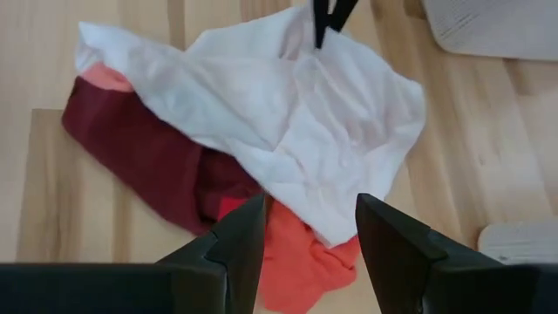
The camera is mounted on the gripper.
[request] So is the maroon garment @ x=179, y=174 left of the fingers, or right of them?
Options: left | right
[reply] left
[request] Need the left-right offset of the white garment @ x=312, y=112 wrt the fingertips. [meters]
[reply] 0.010 m to the right
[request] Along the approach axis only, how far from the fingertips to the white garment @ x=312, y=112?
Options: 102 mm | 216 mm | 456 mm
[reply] 102 mm
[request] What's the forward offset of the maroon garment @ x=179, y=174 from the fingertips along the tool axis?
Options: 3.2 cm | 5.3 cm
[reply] 5.3 cm
